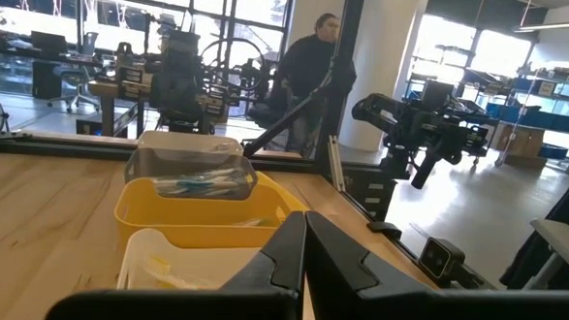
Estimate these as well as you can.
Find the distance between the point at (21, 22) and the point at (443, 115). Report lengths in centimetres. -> 476.0 centimetres
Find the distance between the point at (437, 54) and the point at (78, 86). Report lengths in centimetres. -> 494.2 centimetres
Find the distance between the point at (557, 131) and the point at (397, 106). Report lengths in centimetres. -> 528.2 centimetres
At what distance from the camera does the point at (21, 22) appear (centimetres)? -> 364.0 centimetres
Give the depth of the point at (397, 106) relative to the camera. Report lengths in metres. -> 0.873 metres
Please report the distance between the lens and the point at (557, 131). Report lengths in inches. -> 182.1 inches
